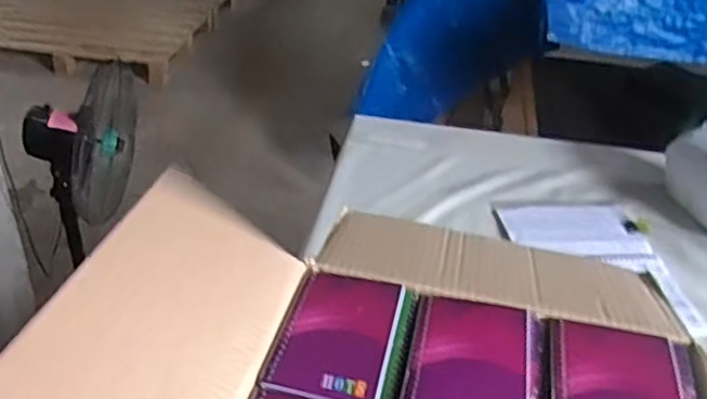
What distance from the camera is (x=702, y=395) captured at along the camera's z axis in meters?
0.481

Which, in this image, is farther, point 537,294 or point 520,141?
point 520,141

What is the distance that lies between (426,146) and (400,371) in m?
1.055

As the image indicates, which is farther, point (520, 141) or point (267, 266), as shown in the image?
point (520, 141)

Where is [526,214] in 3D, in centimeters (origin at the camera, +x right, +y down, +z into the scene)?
(31.5, 2.9, 126.5)

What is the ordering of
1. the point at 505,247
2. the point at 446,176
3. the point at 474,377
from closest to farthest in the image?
1. the point at 474,377
2. the point at 505,247
3. the point at 446,176

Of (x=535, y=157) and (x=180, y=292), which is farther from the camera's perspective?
(x=535, y=157)

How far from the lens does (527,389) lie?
46.8 centimetres

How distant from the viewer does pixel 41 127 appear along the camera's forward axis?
1.732m

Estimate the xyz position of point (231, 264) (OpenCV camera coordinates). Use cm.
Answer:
(-9.4, 5.0, 49.6)

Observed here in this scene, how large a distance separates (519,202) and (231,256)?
90.3cm

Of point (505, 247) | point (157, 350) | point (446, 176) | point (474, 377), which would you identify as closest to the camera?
point (157, 350)

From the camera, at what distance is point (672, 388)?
1.562 ft

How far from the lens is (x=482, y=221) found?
3.889ft

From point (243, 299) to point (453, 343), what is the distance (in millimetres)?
161

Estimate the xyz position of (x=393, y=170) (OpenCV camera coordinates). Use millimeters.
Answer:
(79, -58, 1400)

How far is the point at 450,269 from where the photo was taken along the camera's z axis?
0.589 m

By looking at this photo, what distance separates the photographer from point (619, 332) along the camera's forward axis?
20.68 inches

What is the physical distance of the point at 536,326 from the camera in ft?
1.717

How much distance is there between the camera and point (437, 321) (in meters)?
0.522

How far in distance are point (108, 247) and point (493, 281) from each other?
32.0 cm

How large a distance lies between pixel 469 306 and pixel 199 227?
0.224 m

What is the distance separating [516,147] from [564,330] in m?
1.047
